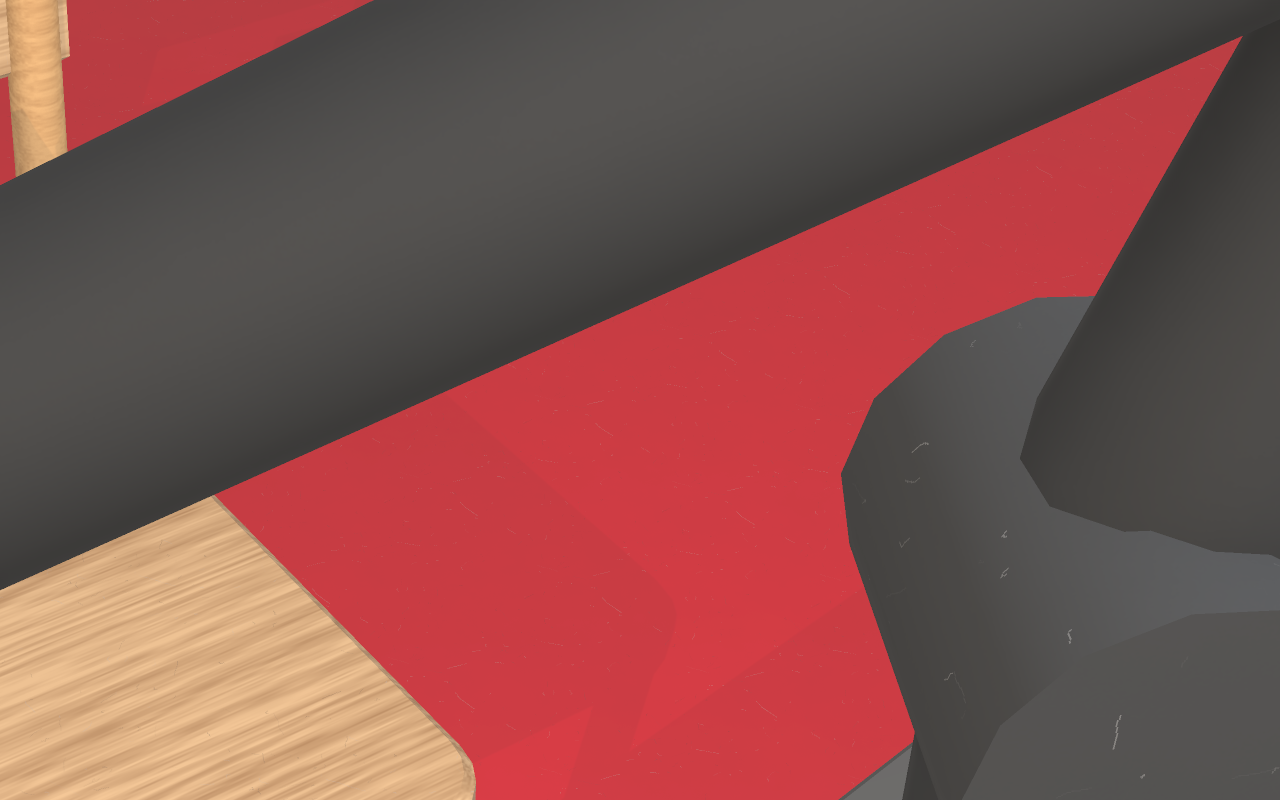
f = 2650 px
- Ranking the spot at <40, 487> and the spot at <0, 177> by distance from the camera, which comes out farther?
- The spot at <0, 177>
- Could you figure out which of the spot at <505, 494> and the spot at <455, 1> is farther away?
- The spot at <505, 494>
- Which of these two is further from the camera: the spot at <167, 739>, the spot at <950, 105>?
- The spot at <167, 739>
- How far off is the spot at <1110, 115> from whoever took this picture?
- 2.78 m
